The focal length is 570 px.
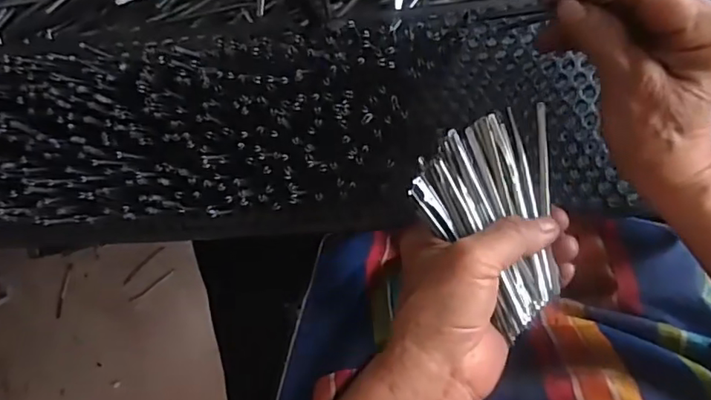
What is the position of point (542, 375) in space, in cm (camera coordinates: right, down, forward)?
(11.3, 10.6, 34.6)

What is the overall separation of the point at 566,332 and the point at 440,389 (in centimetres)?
15.7

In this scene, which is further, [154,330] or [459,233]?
[154,330]

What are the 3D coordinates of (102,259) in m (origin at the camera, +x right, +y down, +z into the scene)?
(-0.459, 0.108, 1.032)

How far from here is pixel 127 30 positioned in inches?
18.60

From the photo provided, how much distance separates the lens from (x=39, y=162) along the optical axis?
0.359 m

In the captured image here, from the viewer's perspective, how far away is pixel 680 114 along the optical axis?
0.897ft

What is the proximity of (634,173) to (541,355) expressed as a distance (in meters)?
0.138

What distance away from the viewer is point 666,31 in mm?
265

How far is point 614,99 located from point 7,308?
43.52 inches

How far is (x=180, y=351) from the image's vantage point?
3.377ft

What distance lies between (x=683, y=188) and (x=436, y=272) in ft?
0.436

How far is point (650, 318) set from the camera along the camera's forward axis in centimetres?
42.3

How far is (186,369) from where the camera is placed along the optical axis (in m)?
1.028

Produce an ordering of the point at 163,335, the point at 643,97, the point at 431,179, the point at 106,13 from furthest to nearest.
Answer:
the point at 163,335 → the point at 106,13 → the point at 431,179 → the point at 643,97

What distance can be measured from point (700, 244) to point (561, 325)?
14.0 centimetres

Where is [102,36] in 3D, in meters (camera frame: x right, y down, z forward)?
(-0.209, -0.136, 0.468)

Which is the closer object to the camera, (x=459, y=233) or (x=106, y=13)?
(x=459, y=233)

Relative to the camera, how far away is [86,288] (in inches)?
41.03

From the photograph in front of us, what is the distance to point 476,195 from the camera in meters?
0.315

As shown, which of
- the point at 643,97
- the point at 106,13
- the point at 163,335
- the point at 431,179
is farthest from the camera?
the point at 163,335

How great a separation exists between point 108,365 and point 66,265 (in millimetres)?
198
